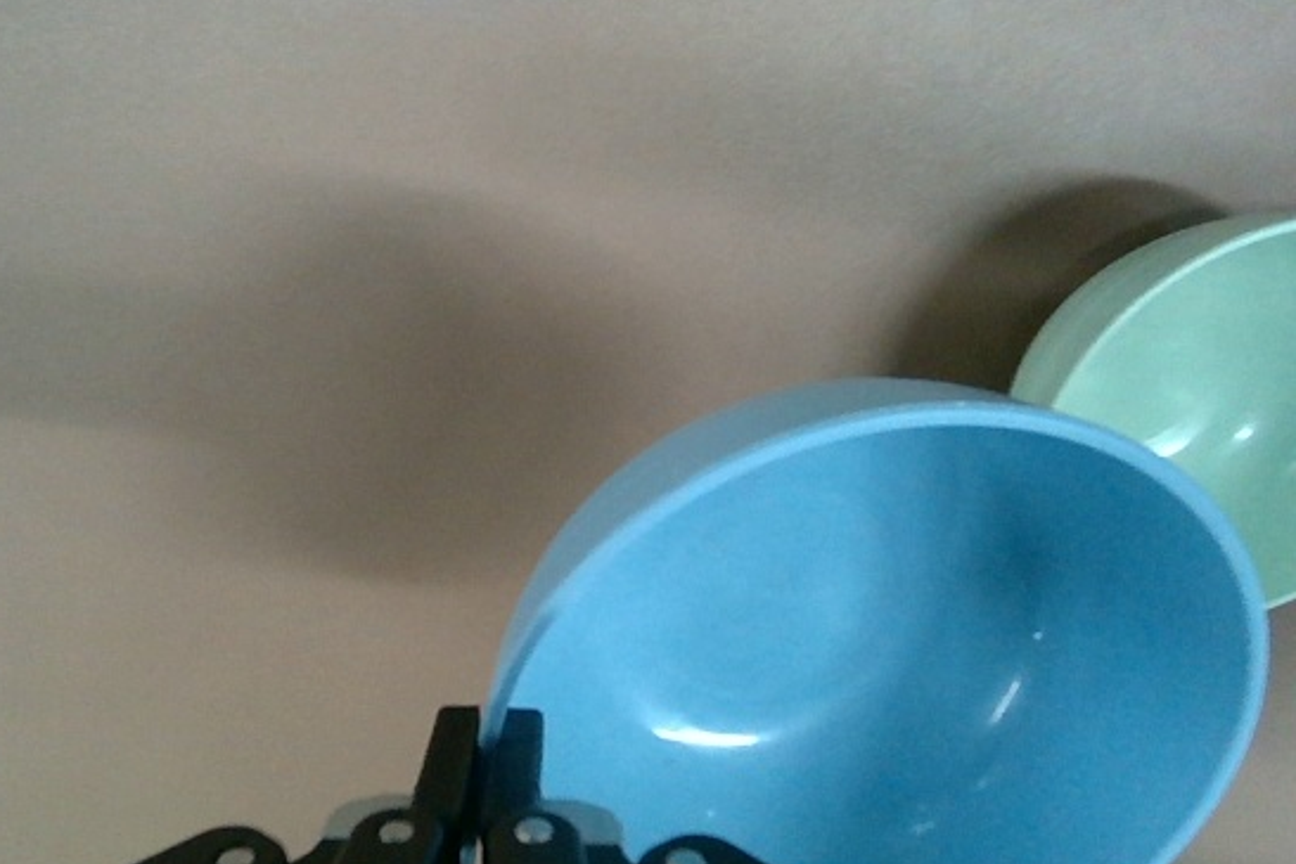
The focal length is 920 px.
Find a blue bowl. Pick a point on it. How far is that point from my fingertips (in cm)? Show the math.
Where the fingertips would meet: at (487, 795), depth ~ 16.4 cm
Blue bowl: at (920, 640), depth ~ 19.6 cm
Forward = object depth - fingertip depth = 19.6 - 16.4 = 3.2 cm
Right of the fingertips ~ 9.1 cm
Down from the fingertips ~ -2.1 cm
Distance = sqrt(forward**2 + right**2 + down**2) = sqrt(3.2**2 + 9.1**2 + (-2.1)**2) = 9.9 cm
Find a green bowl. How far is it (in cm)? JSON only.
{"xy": [1171, 349], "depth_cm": 29.5}
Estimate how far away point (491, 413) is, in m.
0.306
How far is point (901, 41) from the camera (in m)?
0.262
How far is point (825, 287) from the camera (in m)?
0.293
